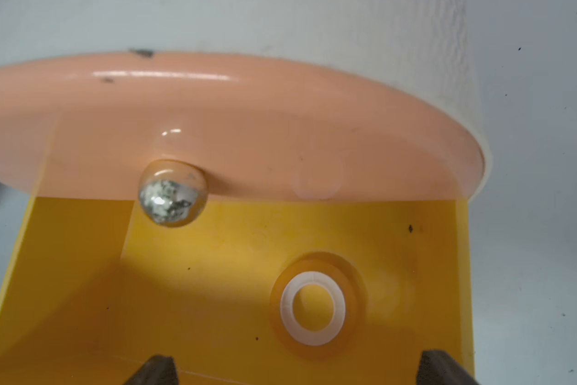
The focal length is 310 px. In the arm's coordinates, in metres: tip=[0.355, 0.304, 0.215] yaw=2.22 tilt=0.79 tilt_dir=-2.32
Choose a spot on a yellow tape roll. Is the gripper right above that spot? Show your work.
Yellow tape roll: pixel (312, 279)
Going straight down, the gripper lands at: (309, 327)
Gap right in the picture ~ 0.003 m
Gap up in the picture ~ 0.028 m
Picture right, in the arm's axes = (cos(yaw), sin(yaw)) = (cos(2.22), sin(2.22)) = (-0.605, 0.797)
Picture up, in the arm's axes = (-sin(yaw), cos(yaw)) = (-0.797, -0.605)
Move = gap right * picture right + gap up * picture up = 0.003 * (-0.605, 0.797) + 0.028 * (-0.797, -0.605) = (-0.024, -0.015) m
Goal = tip + move = (0.355, 0.304) + (-0.024, -0.015) = (0.331, 0.289) m
Length of the move = sqrt((-0.024)**2 + (-0.015)**2) = 0.028 m
Lined up (within 0.02 m)? 0.028 >= 0.02, so no
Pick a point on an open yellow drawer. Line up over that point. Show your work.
Open yellow drawer: pixel (63, 281)
Going straight down, the gripper lands at: (309, 327)
Gap right in the picture ~ -0.146 m
Gap up in the picture ~ 0.024 m
Picture right, in the arm's axes = (cos(yaw), sin(yaw)) = (cos(2.22), sin(2.22)) = (-0.605, 0.797)
Picture up, in the arm's axes = (-sin(yaw), cos(yaw)) = (-0.797, -0.605)
Move = gap right * picture right + gap up * picture up = -0.146 * (-0.605, 0.797) + 0.024 * (-0.797, -0.605) = (0.069, -0.131) m
Goal = tip + move = (0.355, 0.304) + (0.069, -0.131) = (0.424, 0.173) m
Length of the move = sqrt(0.069**2 + (-0.131)**2) = 0.148 m
Already lined up (within 0.02 m)? 0.148 >= 0.02, so no
